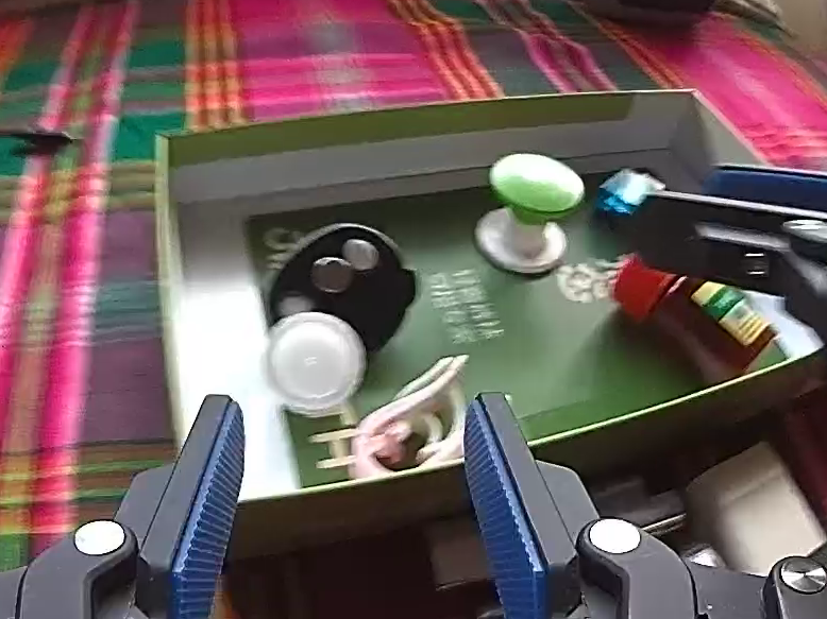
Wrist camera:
- If I drag the white round lid straight toward the green-capped mushroom toy, which way does it move in the image, right or left?
- Right.
- Which direction, right or left, must x grow across the image so that the white round lid gets a smaller x than the green-capped mushroom toy?
- Right.
